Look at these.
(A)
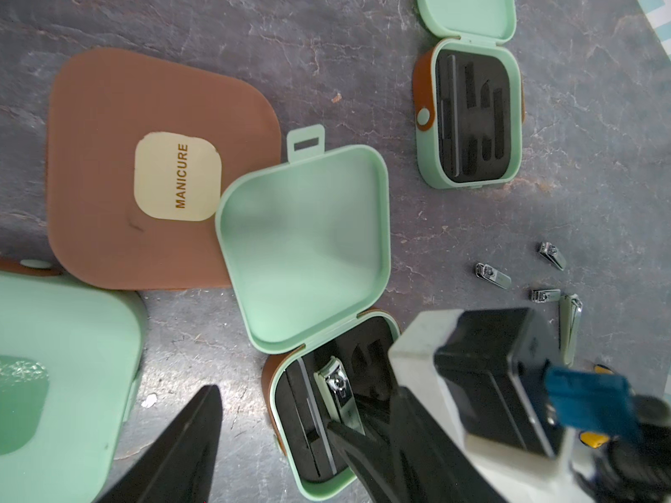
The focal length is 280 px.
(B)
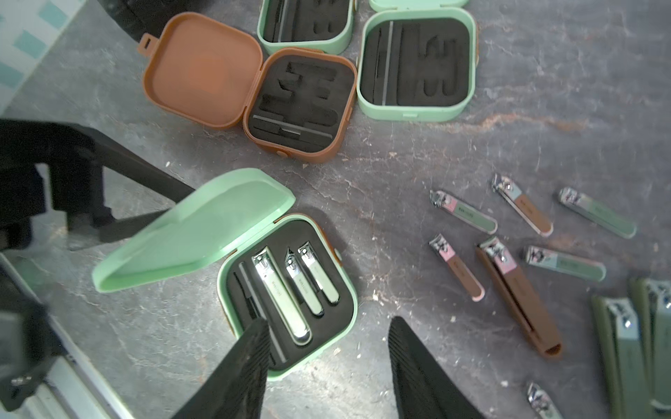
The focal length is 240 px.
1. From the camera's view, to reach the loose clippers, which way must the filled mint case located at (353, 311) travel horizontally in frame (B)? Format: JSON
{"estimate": "right"}
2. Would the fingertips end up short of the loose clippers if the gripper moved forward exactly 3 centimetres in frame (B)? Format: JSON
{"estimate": true}
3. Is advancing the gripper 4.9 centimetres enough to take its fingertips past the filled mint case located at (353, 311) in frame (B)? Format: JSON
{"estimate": false}
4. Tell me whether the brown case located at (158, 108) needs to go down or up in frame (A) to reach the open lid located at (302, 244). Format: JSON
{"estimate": "down"}
